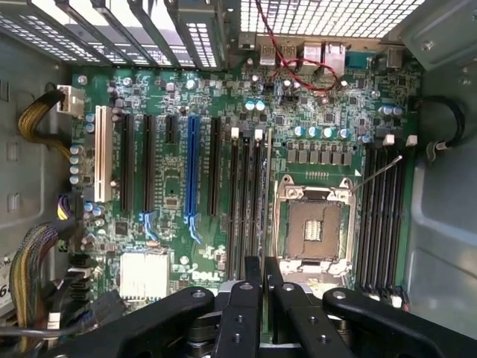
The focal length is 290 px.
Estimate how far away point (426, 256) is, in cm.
25.2
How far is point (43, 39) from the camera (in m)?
0.208
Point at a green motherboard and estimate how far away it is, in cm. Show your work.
Location: (203, 199)
Edges: (75, 188), (365, 171)
Size in pixels = sqrt((365 - 75)**2 + (188 - 171)**2) = 290 px
Physical size ~ 27.4 cm
Depth = focal length * physical size / size in pixels = 290 * 27.4 / 290 = 27.4 cm
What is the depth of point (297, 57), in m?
0.260
